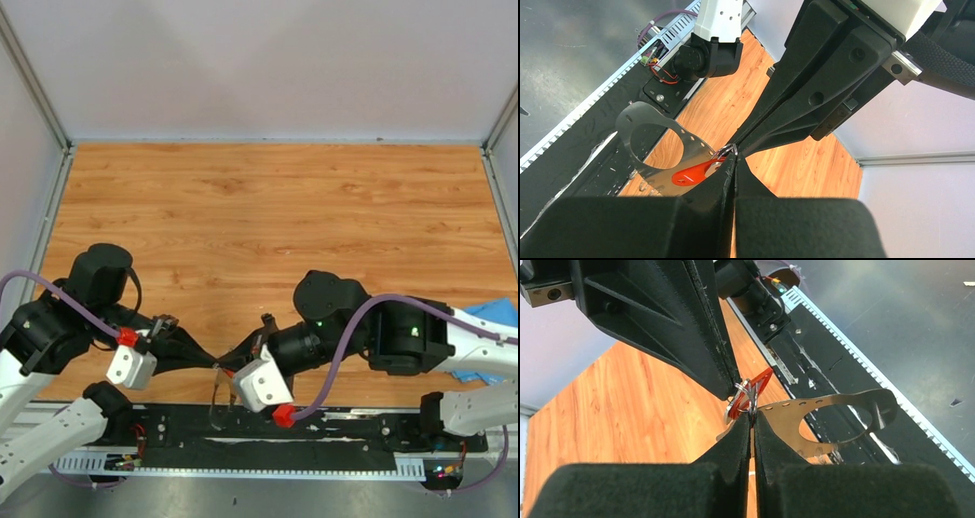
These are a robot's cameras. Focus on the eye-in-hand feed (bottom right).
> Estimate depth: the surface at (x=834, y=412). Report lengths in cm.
42.7 centimeters
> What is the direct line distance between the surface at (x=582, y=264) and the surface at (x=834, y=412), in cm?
37.8 centimeters
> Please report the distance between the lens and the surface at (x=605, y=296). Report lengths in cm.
13.3 centimeters
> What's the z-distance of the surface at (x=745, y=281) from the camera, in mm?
479 millimeters
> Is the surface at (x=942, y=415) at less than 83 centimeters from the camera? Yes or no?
Yes
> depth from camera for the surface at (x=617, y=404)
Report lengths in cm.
69.5 centimeters
